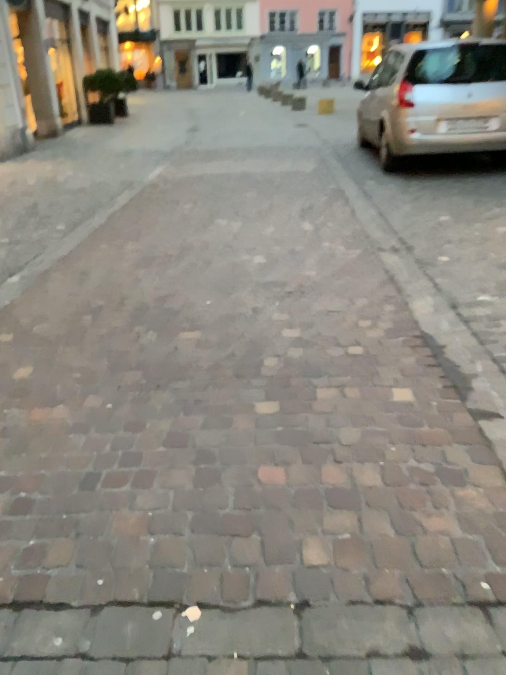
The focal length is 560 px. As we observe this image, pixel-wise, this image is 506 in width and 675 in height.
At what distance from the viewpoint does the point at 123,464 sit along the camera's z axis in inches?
81.4

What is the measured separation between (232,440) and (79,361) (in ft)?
3.65

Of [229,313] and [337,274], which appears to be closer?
[229,313]

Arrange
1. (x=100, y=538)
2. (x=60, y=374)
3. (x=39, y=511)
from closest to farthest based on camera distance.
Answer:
1. (x=100, y=538)
2. (x=39, y=511)
3. (x=60, y=374)

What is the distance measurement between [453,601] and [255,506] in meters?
0.64

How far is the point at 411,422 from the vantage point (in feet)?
7.43

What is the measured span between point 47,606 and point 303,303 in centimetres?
234

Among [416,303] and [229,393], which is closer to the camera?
[229,393]

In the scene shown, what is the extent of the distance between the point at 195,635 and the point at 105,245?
3.88m

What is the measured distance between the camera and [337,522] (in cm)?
175

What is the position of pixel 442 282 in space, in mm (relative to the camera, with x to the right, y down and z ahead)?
(1279, -321, 3752)

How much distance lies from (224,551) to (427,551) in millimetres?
594

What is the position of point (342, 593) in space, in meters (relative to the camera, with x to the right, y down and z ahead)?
(0.25, 0.71, 1.52)

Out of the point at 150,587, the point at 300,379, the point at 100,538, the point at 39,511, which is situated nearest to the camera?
the point at 150,587

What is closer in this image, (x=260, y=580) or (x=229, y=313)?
(x=260, y=580)

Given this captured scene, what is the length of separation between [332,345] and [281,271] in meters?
1.23

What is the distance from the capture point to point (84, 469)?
2051 mm

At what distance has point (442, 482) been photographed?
1911mm

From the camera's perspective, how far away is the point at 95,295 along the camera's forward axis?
12.5 ft

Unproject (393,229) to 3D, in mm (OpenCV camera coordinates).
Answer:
(1216, -869, 4836)

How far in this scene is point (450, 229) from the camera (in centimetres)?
478

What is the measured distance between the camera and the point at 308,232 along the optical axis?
4.80m

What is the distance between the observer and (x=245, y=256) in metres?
4.34
